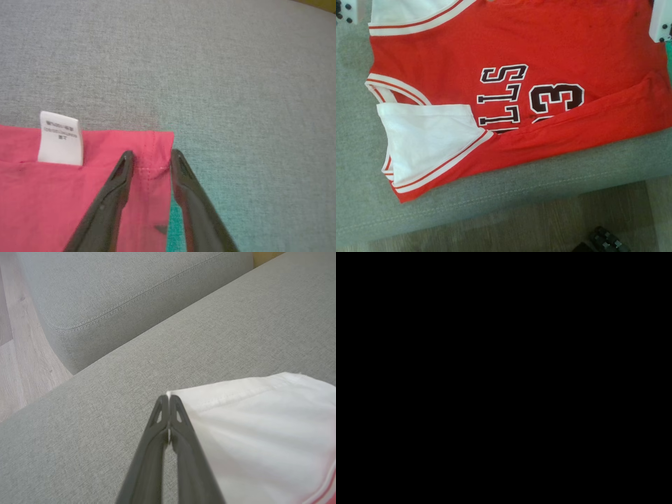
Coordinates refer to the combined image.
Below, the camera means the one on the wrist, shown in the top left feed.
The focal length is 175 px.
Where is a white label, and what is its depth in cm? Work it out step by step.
Position in the image: (59, 138)
Opposite edges: (40, 137), (82, 139)
Span in pixels = √((82 − 40)² + (139 − 137)²) = 42 px
Real span ≈ 2.6 cm
Distance = focal length × real span / span in pixels = 175 × 2.6 / 42 = 10.8 cm
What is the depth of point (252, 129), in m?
0.150
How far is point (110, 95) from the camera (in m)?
0.146
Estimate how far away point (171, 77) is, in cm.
15.8
